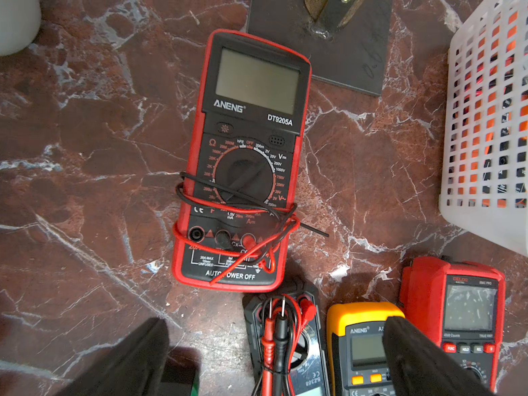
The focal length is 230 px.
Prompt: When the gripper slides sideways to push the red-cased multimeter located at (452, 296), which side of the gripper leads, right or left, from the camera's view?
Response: right

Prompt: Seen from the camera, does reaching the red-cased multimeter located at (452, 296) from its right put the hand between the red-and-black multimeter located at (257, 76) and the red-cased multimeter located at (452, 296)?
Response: no

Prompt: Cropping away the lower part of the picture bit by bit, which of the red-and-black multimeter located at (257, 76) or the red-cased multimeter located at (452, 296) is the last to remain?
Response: the red-and-black multimeter

